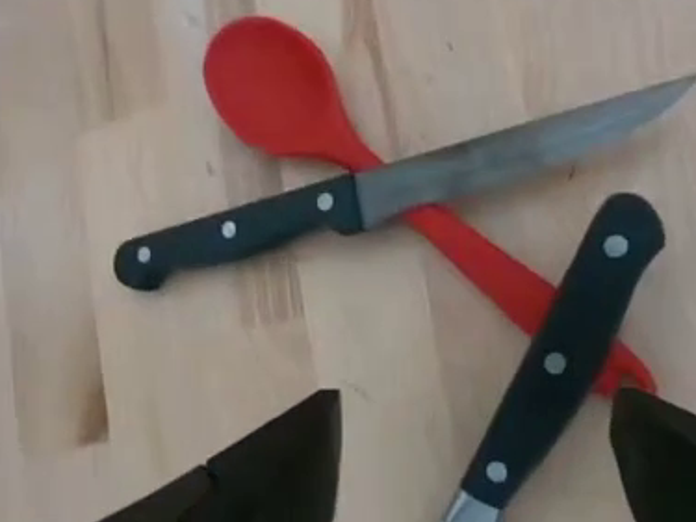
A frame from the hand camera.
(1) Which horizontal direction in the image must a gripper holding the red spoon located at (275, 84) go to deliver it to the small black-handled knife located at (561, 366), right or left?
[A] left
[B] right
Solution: [B] right
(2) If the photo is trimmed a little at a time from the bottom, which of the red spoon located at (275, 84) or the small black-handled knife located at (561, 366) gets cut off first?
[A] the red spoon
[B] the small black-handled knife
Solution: [B] the small black-handled knife
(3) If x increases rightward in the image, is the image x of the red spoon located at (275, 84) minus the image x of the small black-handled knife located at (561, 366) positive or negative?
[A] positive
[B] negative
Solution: [B] negative
